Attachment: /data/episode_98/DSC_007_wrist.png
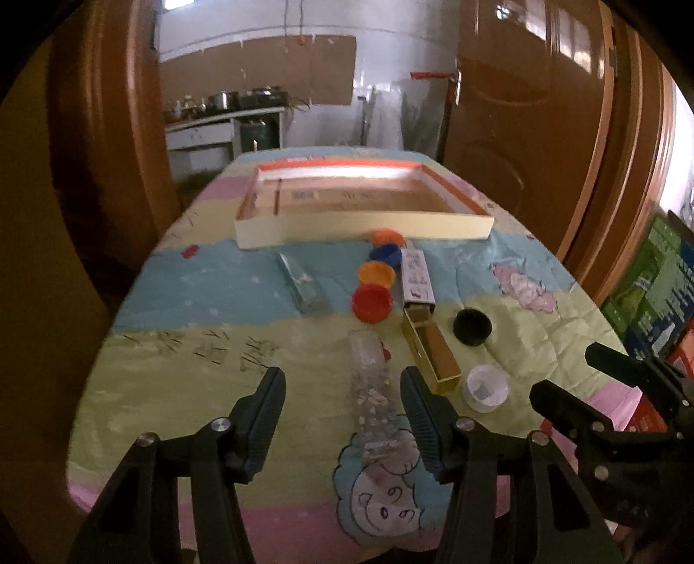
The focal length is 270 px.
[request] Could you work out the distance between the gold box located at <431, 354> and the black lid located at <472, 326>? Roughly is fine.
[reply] Approximately 50 millimeters.
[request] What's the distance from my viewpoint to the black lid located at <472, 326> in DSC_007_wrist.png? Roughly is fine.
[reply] I'd say 183 millimeters.
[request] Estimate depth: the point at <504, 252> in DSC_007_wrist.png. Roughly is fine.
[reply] 283 millimeters or so.
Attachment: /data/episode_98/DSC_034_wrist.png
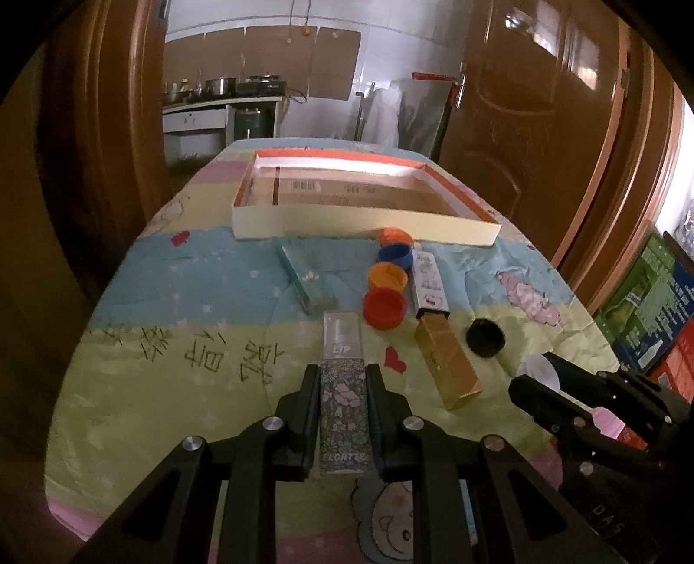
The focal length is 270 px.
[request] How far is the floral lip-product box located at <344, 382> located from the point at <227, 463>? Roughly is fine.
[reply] That's roughly 58 millimeters.
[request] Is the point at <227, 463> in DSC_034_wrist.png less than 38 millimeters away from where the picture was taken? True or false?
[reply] false
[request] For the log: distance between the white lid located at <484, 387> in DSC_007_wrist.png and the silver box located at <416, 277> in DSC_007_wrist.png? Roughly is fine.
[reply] Roughly 107 millimeters in a straight line.
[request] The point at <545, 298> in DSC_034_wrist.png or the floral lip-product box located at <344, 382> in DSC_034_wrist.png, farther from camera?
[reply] The point at <545, 298> in DSC_034_wrist.png is more distant.
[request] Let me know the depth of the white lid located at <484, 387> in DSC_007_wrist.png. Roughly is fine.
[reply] Its depth is about 148 millimeters.
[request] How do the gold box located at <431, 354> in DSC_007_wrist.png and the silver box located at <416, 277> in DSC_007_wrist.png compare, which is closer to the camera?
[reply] The nearer one is the gold box.
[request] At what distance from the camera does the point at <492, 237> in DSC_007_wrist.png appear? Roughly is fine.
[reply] Depth: 308 millimeters.
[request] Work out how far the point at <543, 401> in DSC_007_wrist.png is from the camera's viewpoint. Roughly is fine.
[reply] 103 millimeters from the camera.
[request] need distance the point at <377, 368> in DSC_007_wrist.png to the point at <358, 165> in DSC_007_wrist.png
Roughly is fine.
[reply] About 393 millimeters.
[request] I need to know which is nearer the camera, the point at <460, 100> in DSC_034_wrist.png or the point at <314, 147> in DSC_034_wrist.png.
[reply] Looks like the point at <314, 147> in DSC_034_wrist.png.
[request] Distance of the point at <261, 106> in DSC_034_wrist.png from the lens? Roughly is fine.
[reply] Roughly 1337 millimeters.
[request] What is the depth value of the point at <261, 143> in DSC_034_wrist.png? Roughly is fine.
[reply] Somewhere near 549 millimeters.
